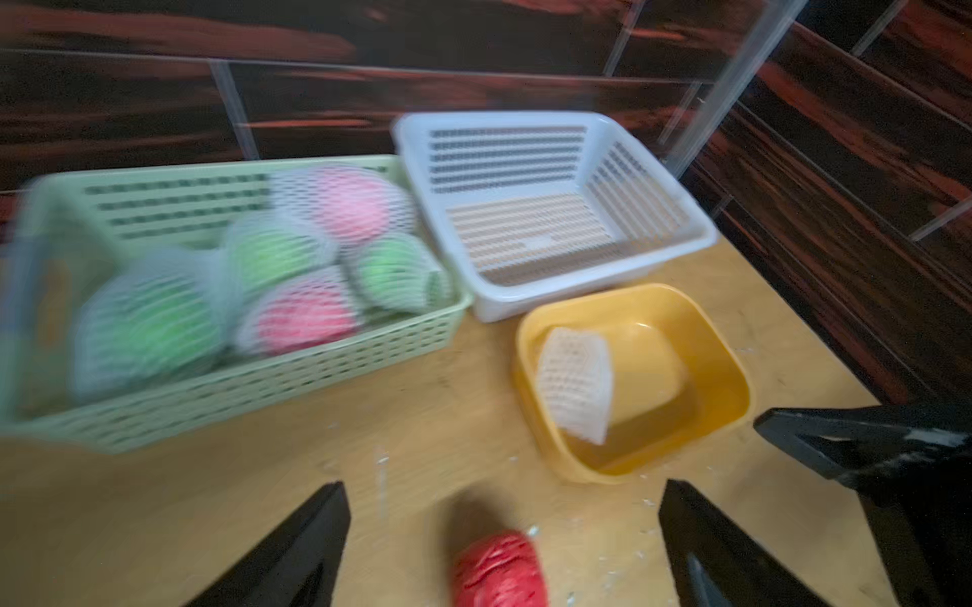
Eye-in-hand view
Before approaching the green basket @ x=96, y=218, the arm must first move 33.4 centimetres left and 2.2 centimetres up.
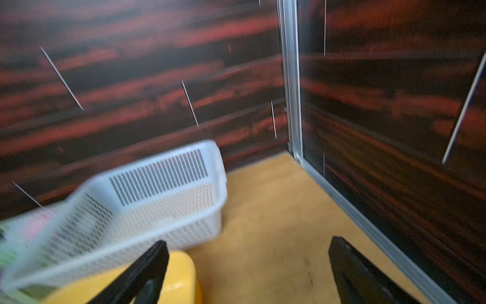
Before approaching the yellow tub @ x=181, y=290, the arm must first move 10.7 centimetres left and 22.6 centimetres down.
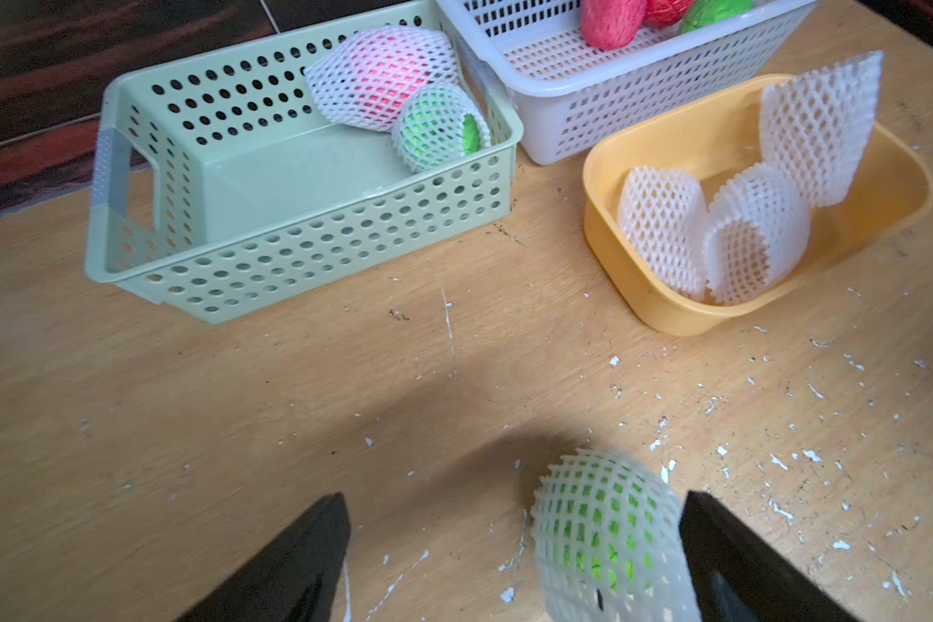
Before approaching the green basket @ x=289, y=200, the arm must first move 21.0 centimetres left and 2.7 centimetres up.
